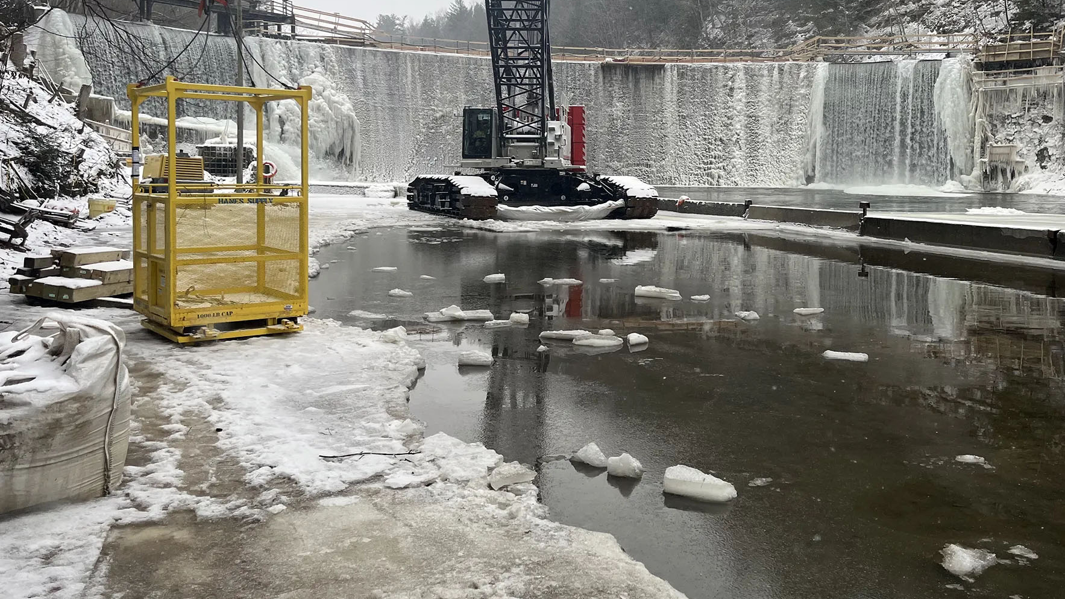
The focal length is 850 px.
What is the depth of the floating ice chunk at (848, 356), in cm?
645.7
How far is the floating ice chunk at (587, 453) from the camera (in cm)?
420.3
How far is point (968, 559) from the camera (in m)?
3.18
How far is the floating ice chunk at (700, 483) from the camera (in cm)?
385.0
